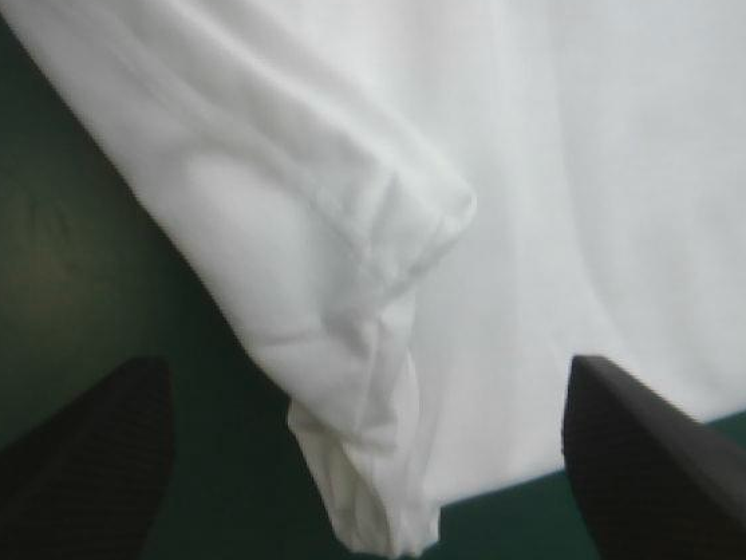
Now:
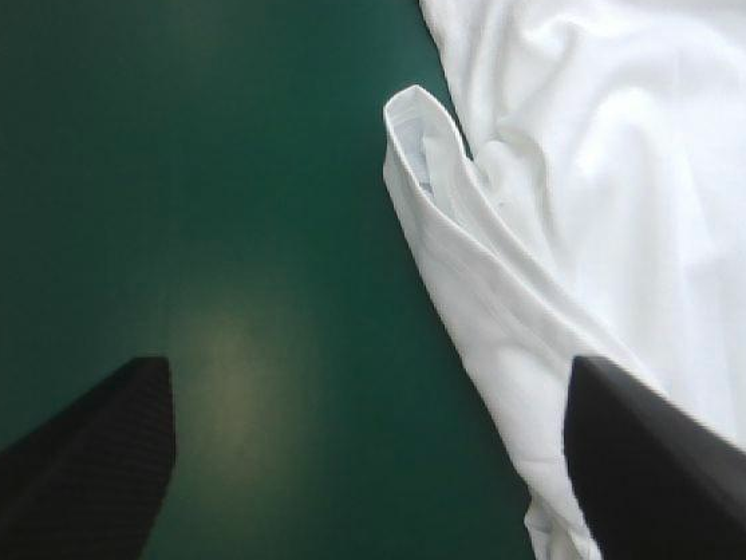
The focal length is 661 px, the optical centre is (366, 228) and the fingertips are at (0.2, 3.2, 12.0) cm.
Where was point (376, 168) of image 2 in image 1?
out of view
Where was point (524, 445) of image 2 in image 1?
[259, 320]
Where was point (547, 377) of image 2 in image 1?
[274, 196]
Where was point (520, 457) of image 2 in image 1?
[255, 340]
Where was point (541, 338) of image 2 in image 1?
[254, 126]
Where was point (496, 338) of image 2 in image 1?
[173, 139]
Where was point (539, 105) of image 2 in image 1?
out of view
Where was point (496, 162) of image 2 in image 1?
out of view
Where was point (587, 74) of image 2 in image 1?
out of view
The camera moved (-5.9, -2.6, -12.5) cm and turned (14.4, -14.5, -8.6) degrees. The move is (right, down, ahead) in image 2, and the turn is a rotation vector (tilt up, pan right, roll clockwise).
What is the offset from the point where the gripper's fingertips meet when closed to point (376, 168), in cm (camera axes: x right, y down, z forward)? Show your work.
Match in image 1: out of view, so can't triangulate
Estimated depth ~ 33.3 cm
Right of the camera = (x - centre x) * depth / focal length = (376 - 366) * 33.3 / 661 = 0.5 cm
Down from the camera = (y - centre y) * depth / focal length = (168 - 228) * 33.3 / 661 = -3.0 cm
Offset = (right, down, depth) - fingertips = (0.5, -3.0, 33.3) - (0.2, 3.2, 12.0) = (0.3, -6.2, 21.3) cm
If I closed now, would that point be between the fingertips? no
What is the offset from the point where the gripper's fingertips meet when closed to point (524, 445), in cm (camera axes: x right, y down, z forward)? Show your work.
Match in image 1: (259, 320)
Lens distortion: small
With the camera's turn undone = (259, 320) rotated by (-14.4, 14.5, 8.6) degrees = (400, 492)
Parallax in x = 400 - 524 = -124 px
Pixels from centre = 400 - 366 = 34 px
Depth = (focal length * move right - pixels from centre * move ahead) / parallax = (661 * (-5.9) - 34 * (-12.5)) / (-124) = (-3899.9 - (-425)) / (-124) = -3474.9 / (-124) = 28.0 cm
Right of the camera = (x - centre x) * depth / focal length = (524 - 366) * 28.0 / 661 = 6.7 cm
Down from the camera = (y - centre y) * depth / focal length = (445 - 228) * 28.0 / 661 = 9.2 cm
Offset = (right, down, depth) - fingertips = (6.7, 9.2, 28.0) - (0.2, 3.2, 12.0) = (6.5, 6.0, 16.0) cm
If I closed now, would that point be between the fingertips? no
